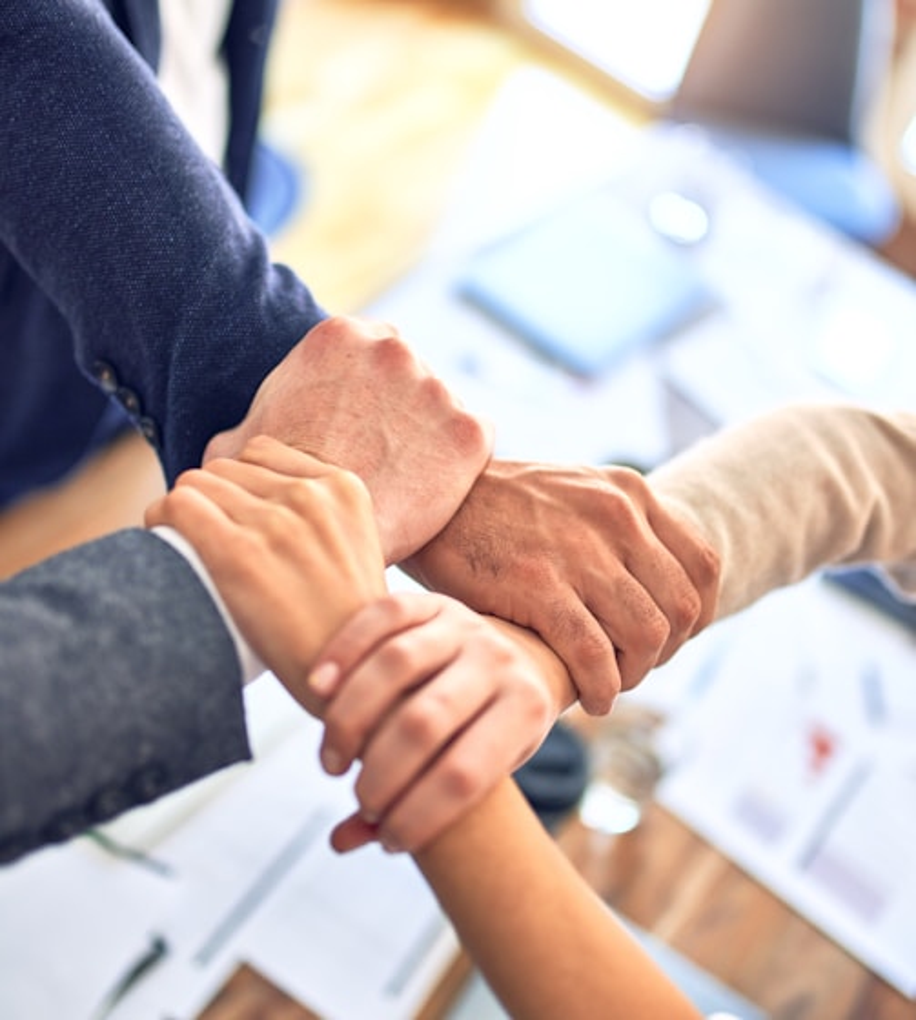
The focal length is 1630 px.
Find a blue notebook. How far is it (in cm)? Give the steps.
Position in the image: (587, 283)
Opposite edges: (459, 277), (707, 290)
Apparent size = √((707 - 459)² + (290 - 277)²) = 248 px
True size ≈ 20.0 cm
Depth = focal length × true size / apparent size = 1630 × 20.0 / 248 = 131.5 cm
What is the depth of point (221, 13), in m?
1.173
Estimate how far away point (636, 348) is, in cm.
128.5
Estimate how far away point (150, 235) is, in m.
0.807
